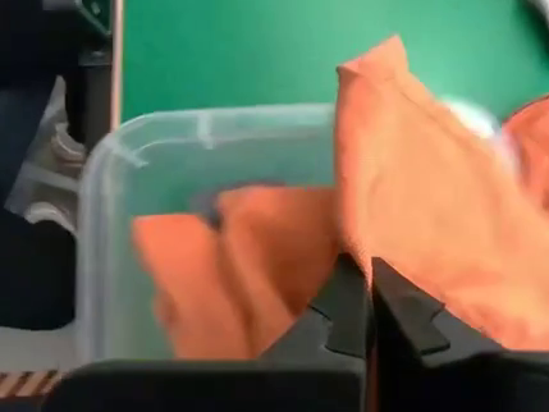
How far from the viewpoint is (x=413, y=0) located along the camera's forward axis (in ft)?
1.122

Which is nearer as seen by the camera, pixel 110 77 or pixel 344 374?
pixel 344 374

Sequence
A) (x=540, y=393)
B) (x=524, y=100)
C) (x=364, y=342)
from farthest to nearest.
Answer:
(x=524, y=100), (x=364, y=342), (x=540, y=393)

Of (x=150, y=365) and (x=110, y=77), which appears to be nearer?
(x=150, y=365)

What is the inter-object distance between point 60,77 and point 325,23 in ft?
0.762

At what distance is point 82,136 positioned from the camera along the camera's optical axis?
0.357m

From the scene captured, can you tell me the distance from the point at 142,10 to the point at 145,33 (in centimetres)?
2.1

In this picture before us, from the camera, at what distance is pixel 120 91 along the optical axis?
1.169ft

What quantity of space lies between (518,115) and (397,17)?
0.131 m

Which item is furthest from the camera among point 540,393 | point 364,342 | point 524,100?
point 524,100

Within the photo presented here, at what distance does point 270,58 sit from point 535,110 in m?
0.222

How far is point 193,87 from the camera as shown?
0.352 metres

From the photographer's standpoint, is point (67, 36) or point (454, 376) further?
point (67, 36)

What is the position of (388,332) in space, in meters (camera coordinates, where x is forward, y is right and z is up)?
(0.073, 0.021, -0.023)

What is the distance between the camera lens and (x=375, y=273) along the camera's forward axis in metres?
0.091

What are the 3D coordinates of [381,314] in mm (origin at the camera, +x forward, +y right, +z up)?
(77, 20, -20)

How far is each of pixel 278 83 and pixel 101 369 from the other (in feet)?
1.083

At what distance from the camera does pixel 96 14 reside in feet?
1.073

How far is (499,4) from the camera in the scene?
0.334 m

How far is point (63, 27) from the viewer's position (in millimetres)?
331

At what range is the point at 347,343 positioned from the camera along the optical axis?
6.1 cm

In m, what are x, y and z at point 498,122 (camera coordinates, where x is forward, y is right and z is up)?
(0.323, 0.186, 0.070)

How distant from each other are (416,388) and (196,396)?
0.038 metres
